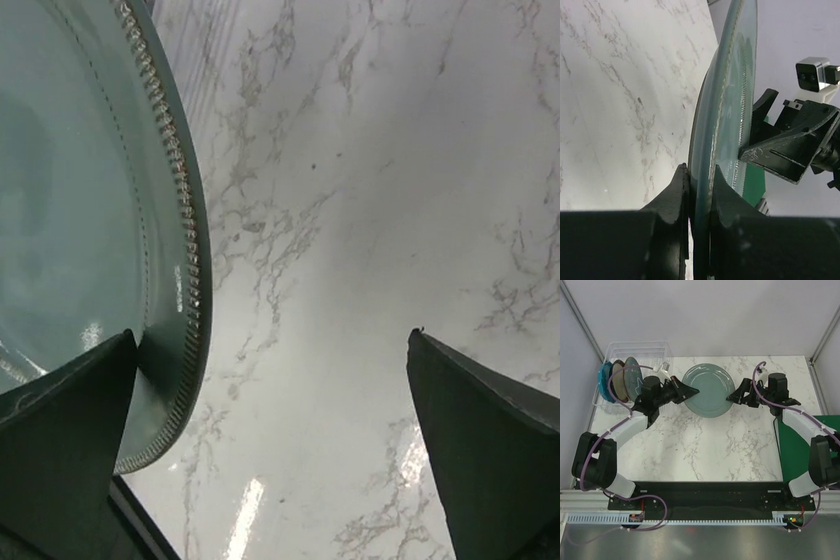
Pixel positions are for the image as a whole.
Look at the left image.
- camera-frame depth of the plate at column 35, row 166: 16.4 cm
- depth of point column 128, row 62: 10.4 cm
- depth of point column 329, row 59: 34.6 cm
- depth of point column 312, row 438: 33.2 cm
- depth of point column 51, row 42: 13.5 cm
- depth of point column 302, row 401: 34.0 cm
